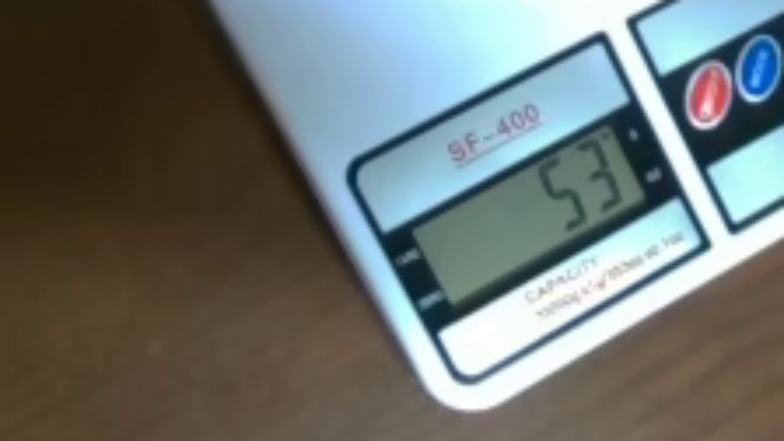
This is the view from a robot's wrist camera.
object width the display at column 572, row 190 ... 1.9 cm
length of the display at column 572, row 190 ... 5.1 cm
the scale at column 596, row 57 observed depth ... 25.5 cm
